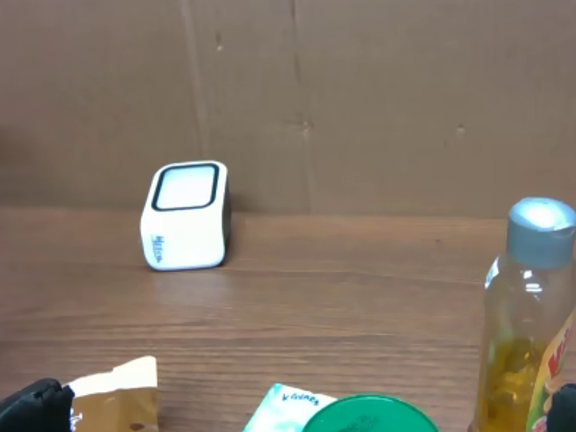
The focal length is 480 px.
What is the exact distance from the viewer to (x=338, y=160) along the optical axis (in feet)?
2.026

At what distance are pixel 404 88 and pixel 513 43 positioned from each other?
12.6cm

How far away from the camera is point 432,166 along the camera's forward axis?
58.5 cm

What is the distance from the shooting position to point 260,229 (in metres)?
0.620

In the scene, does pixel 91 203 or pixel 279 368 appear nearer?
pixel 279 368

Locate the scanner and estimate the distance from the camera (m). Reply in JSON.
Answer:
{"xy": [185, 215], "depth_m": 0.527}

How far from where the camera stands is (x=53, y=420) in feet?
0.298

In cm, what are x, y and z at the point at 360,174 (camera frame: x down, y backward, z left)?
(-5.4, -61.6, -9.6)

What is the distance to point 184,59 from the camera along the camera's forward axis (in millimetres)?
625

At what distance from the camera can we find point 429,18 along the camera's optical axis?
0.523m

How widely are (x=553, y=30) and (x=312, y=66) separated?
10.56 inches

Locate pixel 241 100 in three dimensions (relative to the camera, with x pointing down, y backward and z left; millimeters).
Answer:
(-148, -625, 58)

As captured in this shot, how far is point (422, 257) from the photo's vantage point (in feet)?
1.684

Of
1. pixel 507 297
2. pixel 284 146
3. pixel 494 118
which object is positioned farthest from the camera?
pixel 284 146

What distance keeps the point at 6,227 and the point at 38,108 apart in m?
0.179

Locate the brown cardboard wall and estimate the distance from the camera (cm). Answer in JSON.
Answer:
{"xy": [444, 87], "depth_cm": 54.6}

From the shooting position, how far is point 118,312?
477 millimetres

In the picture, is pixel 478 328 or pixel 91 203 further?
pixel 91 203

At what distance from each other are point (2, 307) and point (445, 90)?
21.11 inches
